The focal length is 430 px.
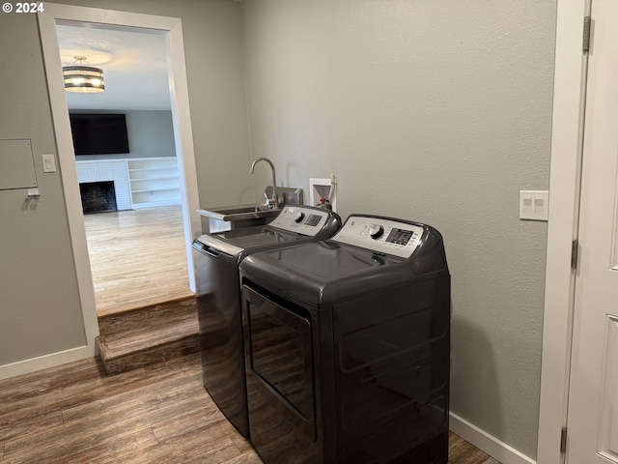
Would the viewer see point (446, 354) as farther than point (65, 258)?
No

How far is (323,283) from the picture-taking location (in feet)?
4.56

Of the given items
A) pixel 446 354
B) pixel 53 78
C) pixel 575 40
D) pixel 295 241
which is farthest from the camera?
pixel 53 78

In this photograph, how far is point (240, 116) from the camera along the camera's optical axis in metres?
3.43

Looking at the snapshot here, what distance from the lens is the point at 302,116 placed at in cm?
279

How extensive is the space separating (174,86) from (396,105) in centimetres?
182

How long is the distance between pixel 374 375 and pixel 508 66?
3.99ft

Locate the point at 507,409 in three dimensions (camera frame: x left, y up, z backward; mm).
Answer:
(-820, -732, -1777)

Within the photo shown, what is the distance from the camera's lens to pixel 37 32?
2619 millimetres

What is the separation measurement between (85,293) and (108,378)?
2.00 feet

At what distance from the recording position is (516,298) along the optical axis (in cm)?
168

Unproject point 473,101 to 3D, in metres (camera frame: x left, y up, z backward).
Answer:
(-0.65, 0.52, -1.71)

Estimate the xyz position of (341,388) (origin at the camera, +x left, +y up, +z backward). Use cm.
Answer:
(-11, -52, -143)

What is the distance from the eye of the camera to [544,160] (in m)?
1.50

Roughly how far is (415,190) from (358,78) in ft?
2.27

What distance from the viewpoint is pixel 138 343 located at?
293cm

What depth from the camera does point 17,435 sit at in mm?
2205

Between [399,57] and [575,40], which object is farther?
[399,57]

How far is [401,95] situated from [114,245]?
5.35 meters

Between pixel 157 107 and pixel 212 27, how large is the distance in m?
7.98

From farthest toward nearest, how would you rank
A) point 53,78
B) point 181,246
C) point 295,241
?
point 181,246
point 53,78
point 295,241

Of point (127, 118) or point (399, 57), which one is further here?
point (127, 118)

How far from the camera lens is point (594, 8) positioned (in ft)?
4.40
